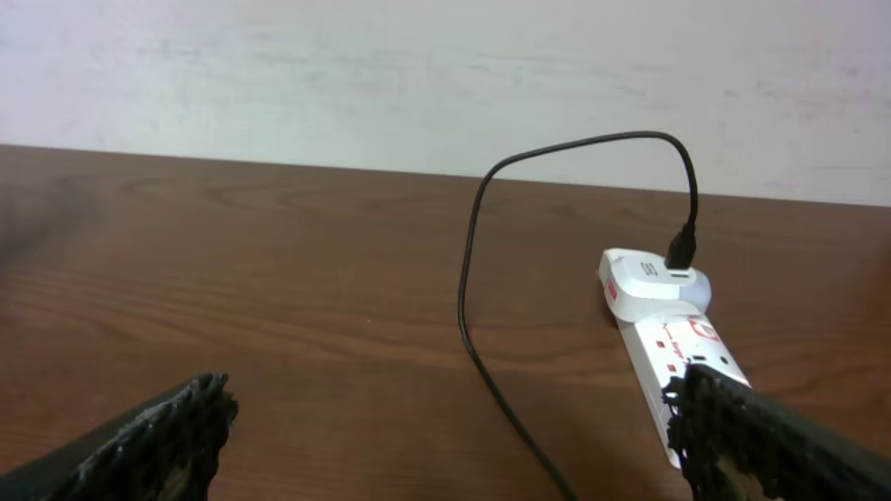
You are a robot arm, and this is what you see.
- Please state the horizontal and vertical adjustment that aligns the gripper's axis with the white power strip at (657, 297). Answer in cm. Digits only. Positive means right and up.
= [15.2, -9.3]
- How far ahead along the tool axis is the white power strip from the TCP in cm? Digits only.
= 20.5
